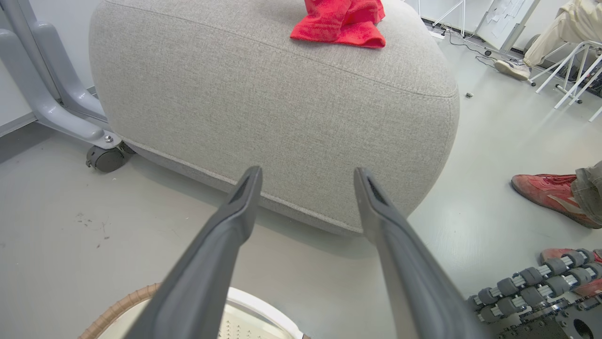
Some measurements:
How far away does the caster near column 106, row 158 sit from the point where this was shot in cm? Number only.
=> 45.2
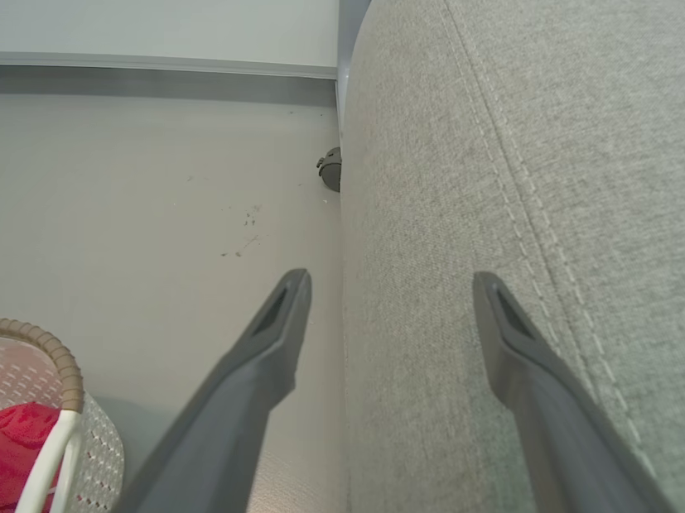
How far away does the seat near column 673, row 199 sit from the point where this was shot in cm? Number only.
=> 9.8
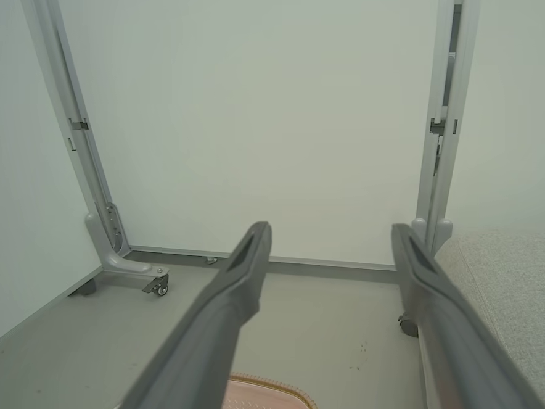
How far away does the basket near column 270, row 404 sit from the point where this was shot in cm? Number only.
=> 48.8
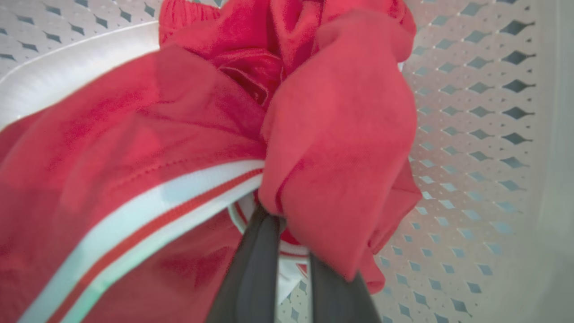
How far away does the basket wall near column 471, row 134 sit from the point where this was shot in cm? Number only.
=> 11.6
